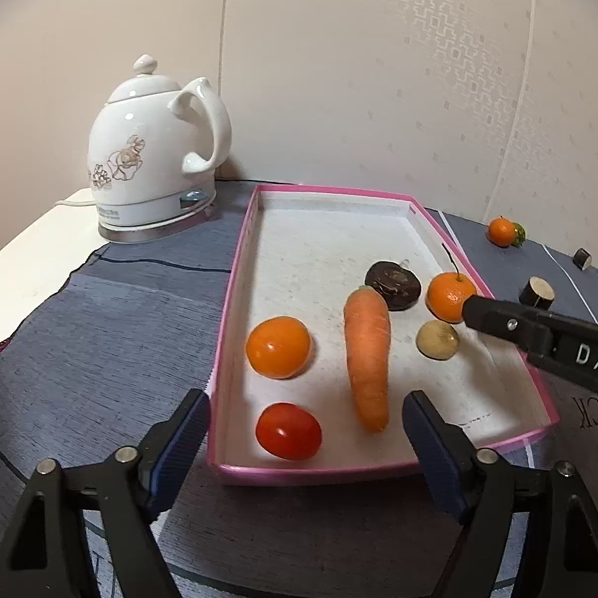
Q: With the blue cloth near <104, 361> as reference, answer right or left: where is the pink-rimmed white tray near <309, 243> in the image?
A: right
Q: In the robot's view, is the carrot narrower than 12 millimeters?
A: No
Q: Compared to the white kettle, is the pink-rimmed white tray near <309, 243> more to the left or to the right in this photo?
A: right
